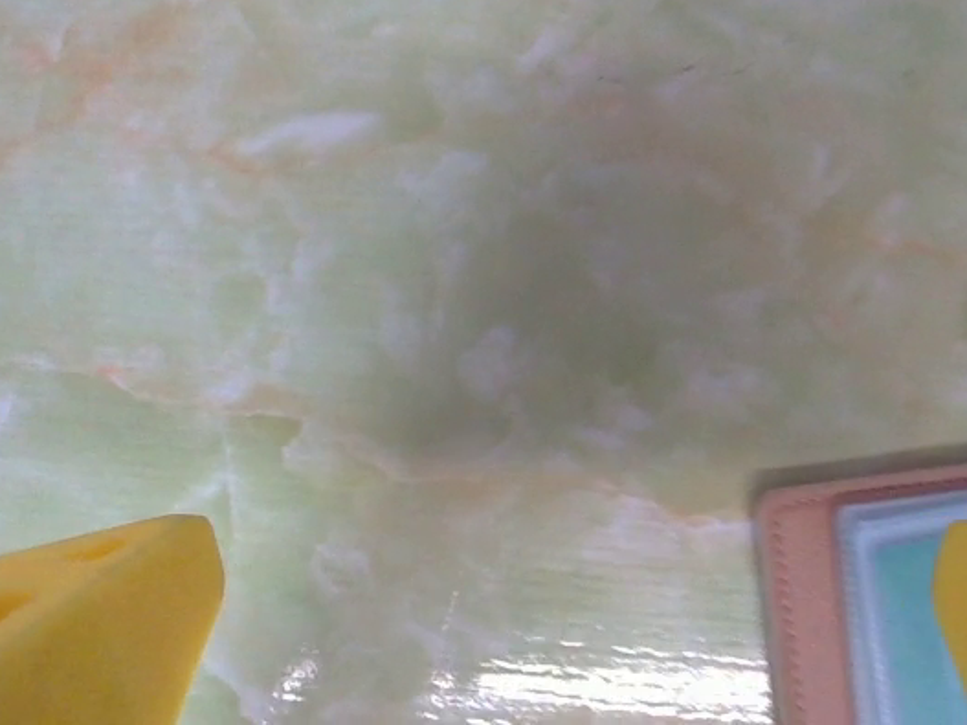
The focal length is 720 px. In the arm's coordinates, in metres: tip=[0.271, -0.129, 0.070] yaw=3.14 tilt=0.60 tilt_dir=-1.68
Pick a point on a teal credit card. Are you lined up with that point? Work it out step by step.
Teal credit card: at (907, 683)
Where the gripper would land if lowered straight down: (557, 447)
Offset right in the image: about 0.071 m
Offset up in the image: about -0.047 m
Image right, in the arm's axes = (cos(yaw), sin(yaw)) = (cos(3.14), sin(3.14)) = (-1.000, 0.002)
Image up, in the arm's axes = (-sin(yaw), cos(yaw)) = (-0.002, -1.000)
Move = offset right * image right + offset up * image up = 0.071 * (-1.000, 0.002) + (-0.047) * (-0.002, -1.000) = (-0.071, 0.047) m
New position = tip + move = (0.271, -0.129) + (-0.071, 0.047) = (0.200, -0.082) m
Length of the move = sqrt((-0.071)^2 + 0.047^2) = 0.085 m
Lined up (within 0.02 m)? 0.085 >= 0.02, so no
